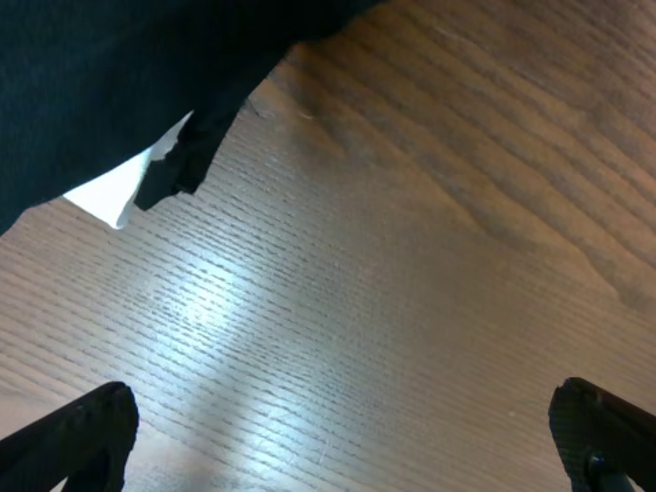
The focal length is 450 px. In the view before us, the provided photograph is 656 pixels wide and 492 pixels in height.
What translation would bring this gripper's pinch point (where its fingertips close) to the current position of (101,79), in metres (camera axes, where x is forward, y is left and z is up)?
(0.014, 0.057, 0.074)

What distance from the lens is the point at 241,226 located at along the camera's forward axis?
0.214m

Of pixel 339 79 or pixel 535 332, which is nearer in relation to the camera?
pixel 339 79

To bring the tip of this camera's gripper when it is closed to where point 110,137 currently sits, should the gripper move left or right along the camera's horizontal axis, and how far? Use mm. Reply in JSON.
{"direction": "left", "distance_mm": 61}

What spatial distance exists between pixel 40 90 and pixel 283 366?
17.1 cm

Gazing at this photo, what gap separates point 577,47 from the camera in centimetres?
19.3

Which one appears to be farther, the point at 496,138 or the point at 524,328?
the point at 524,328

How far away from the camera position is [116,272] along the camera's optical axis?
22.0 cm

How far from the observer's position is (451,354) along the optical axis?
0.233 meters

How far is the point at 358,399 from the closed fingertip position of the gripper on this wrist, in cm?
15.4

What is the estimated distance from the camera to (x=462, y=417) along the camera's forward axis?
0.244m

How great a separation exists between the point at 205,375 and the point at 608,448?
0.655 feet

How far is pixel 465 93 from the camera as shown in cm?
19.8

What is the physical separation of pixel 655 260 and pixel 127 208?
0.245 m

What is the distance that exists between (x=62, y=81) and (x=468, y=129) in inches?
6.34

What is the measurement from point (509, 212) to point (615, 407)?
0.149 m

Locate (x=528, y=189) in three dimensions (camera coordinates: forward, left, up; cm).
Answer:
(21.0, -9.7, 2.7)

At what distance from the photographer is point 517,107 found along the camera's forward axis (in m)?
0.200

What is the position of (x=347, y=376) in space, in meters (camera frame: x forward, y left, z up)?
(0.236, -0.011, -0.070)

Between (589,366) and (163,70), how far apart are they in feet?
0.815

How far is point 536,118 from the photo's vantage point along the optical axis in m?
0.202

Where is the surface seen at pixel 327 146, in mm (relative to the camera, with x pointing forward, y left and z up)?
(205, 0, 45)

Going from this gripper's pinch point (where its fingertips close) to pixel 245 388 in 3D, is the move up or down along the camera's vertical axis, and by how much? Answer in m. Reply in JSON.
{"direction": "down", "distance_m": 0.042}

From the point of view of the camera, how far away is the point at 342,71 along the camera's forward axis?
7.71 inches
